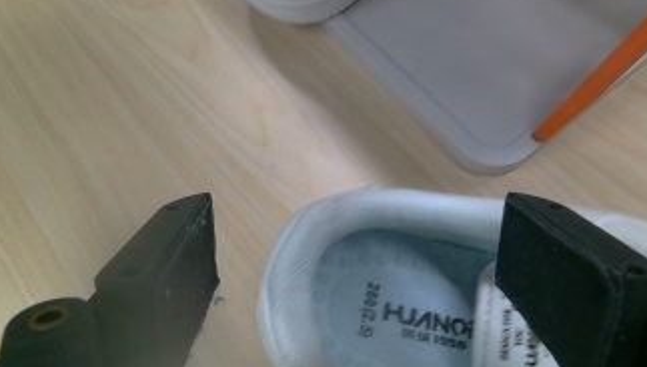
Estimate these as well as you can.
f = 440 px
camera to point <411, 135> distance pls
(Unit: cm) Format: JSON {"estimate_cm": 24}
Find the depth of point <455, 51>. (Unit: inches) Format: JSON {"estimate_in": 10}
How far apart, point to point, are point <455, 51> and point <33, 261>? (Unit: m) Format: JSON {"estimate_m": 0.26}
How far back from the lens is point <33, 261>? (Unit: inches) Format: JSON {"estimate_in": 9}
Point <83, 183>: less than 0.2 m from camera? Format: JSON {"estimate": false}
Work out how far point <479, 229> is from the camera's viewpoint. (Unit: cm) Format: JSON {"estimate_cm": 14}
